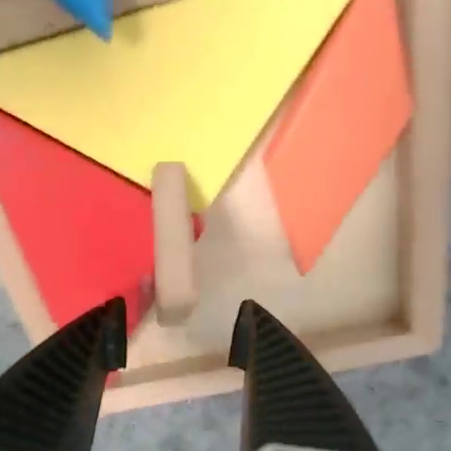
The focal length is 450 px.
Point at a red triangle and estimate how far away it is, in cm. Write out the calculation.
Location: (64, 202)
Opposite edges: (9, 224), (120, 177)
Size in pixels = sqrt((120 - 9)**2 + (224 - 177)**2) = 121 px
True size ~ 3.3 cm
Distance = focal length * true size / size in pixels = 450 * 3.3 / 121 = 12.3 cm
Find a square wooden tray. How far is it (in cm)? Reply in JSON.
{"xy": [418, 253], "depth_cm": 13.0}
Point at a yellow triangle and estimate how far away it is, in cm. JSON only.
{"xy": [163, 82], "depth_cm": 10.6}
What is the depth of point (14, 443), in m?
0.078
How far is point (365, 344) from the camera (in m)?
0.141
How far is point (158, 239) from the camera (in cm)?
10.8
